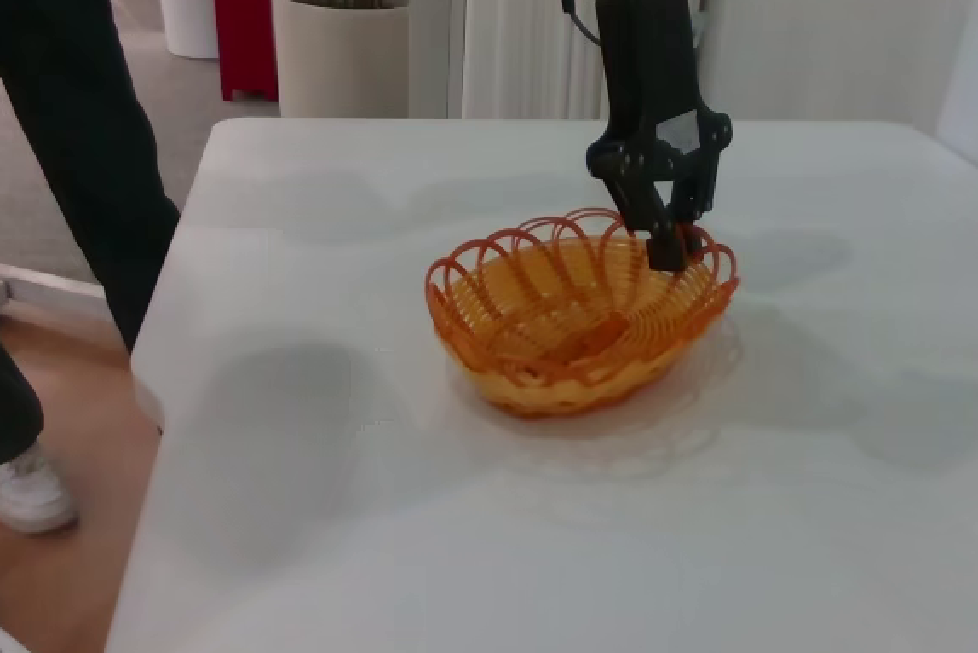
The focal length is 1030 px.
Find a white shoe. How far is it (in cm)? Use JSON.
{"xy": [28, 495], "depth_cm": 152.6}
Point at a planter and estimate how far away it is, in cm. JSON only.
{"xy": [341, 57], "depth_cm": 231.7}
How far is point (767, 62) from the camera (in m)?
1.43
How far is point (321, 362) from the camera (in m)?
0.51
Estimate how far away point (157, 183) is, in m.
1.44
